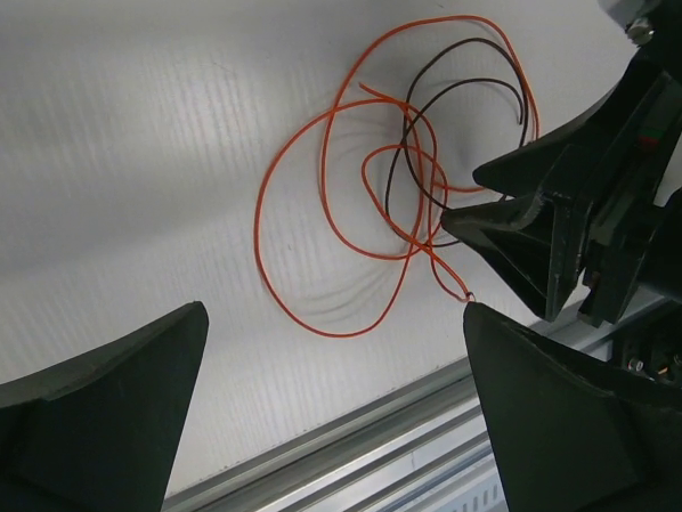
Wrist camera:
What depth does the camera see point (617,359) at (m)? 0.41 meters
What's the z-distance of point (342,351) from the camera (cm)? 27 centimeters
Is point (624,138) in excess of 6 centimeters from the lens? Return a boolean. true
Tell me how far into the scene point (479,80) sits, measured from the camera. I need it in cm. 26 centimeters
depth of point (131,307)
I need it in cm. 21 centimeters
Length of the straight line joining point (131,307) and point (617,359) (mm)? 409 millimeters
